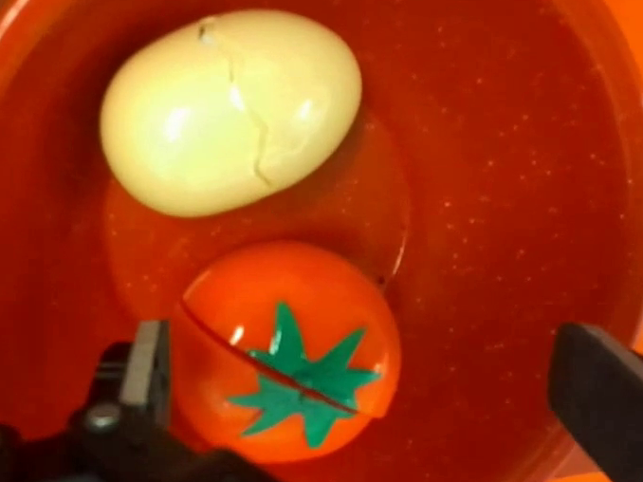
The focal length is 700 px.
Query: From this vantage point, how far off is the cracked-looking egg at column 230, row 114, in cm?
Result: 15.5 cm
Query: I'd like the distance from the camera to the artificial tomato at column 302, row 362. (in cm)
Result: 16.8 cm
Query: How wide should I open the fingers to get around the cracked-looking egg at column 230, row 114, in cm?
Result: 4.3 cm
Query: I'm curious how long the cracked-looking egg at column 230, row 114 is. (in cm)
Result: 6.4 cm
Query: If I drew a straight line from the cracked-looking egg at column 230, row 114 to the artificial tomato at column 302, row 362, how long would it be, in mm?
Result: 61 mm
